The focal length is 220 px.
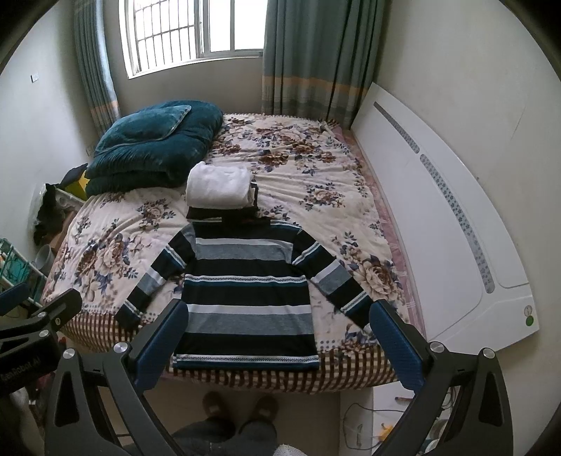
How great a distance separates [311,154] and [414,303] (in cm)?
100.4

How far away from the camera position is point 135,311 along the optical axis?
0.62 meters

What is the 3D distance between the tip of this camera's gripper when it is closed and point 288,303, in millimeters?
617

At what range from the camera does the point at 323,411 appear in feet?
2.79

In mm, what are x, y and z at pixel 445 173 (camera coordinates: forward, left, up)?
(691, -712, 279)

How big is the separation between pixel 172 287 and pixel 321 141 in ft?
4.16

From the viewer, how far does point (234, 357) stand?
1.937 feet

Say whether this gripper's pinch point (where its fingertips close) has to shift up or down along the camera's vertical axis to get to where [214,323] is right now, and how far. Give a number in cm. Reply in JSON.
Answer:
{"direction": "down", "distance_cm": 24.6}

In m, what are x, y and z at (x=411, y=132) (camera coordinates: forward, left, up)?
(0.910, -0.719, 0.579)

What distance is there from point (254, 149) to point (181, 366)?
3.918 ft

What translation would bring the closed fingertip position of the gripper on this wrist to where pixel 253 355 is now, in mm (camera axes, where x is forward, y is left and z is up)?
(472, 83, -334)

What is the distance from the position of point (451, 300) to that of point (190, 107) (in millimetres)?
1765

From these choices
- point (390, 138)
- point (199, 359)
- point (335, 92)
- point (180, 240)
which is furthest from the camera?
point (335, 92)

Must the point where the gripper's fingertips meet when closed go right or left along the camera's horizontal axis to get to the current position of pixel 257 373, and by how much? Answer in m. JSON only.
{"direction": "left", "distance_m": 0.069}

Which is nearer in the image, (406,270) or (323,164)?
(406,270)

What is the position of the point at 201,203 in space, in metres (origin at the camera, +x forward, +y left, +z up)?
(0.857, 0.329, 0.144)

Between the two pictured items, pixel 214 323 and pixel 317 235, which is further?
pixel 317 235

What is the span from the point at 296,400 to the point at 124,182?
1.53 metres

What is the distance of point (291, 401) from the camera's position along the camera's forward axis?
0.89 meters

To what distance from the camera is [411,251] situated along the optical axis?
0.86 meters

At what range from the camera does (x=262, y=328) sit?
659 millimetres

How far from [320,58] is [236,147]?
1.06 m

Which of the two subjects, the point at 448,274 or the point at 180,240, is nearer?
the point at 448,274

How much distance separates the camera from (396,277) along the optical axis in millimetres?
811

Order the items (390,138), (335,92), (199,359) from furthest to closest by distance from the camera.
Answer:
(335,92) > (390,138) > (199,359)

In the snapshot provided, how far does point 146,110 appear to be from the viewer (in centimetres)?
111.3

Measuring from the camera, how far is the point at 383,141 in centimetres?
117.5
